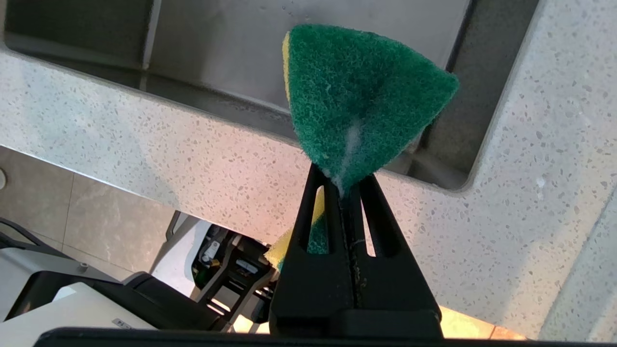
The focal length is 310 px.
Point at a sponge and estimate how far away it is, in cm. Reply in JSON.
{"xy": [359, 96], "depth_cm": 10.1}
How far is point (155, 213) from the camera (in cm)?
134.0
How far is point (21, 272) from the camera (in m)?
0.357
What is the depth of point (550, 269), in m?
0.265
